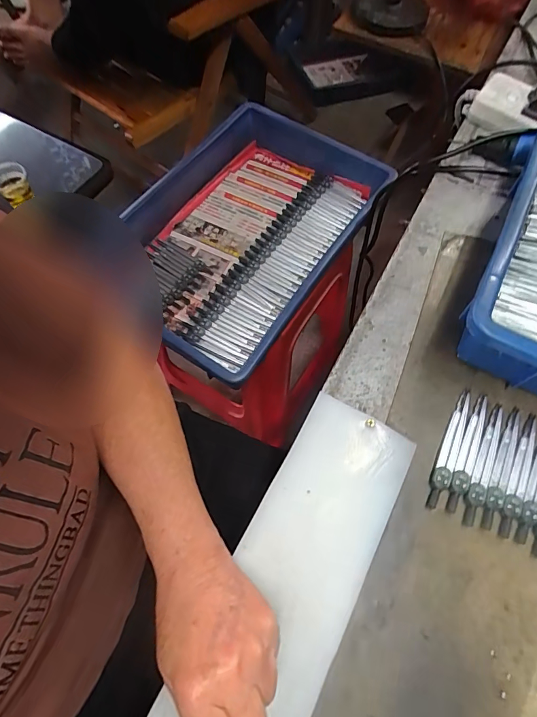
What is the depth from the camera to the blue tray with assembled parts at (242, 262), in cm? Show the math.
Edge pixels: (321, 134), (165, 346)
Physical size across the view ≈ 39.1 cm
Size in the image = √((321 - 165)² + (346 - 134)²) = 263 px
Focal length ≈ 410 px
Distance = focal length × physical size / size in the image = 410 × 39.1 / 263 = 61.0 cm
